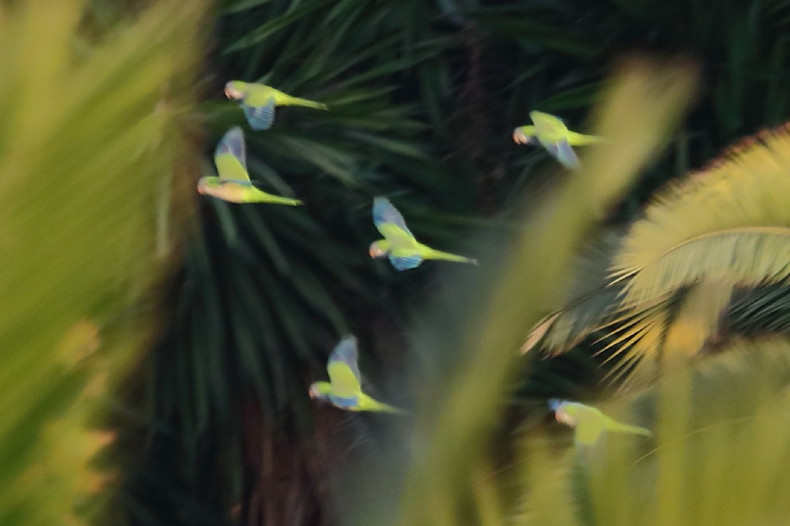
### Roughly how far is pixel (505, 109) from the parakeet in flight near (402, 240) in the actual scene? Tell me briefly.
About 3.1 ft, straight-line.

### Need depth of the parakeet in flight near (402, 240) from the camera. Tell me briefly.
That's 10.0 ft.

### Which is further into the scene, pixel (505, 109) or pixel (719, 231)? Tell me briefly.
Pixel (505, 109) lies farther out.

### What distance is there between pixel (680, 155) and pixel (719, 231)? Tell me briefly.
They're about 4.1 ft apart.

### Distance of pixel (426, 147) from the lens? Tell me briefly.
About 12.2 ft.

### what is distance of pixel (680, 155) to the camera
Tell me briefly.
Looks like 11.6 ft.

